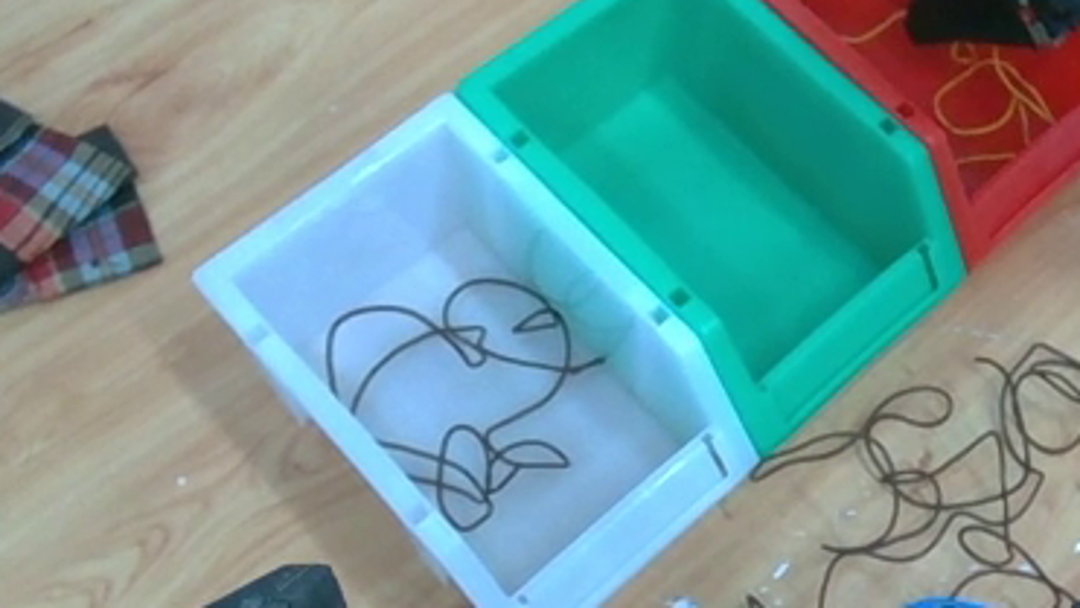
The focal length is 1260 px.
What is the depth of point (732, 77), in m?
0.537
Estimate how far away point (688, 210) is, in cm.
55.8
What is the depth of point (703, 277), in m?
0.547
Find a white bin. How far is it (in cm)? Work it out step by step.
Location: (429, 219)
Edges: (323, 184), (656, 553)
Span in the image = sqrt((656 - 323)^2 + (553 - 184)^2) = 497 px
Physical span: about 18.4 cm
Depth = focal length * physical span / span in the image = 1260 * 18.4 / 497 = 46.6 cm
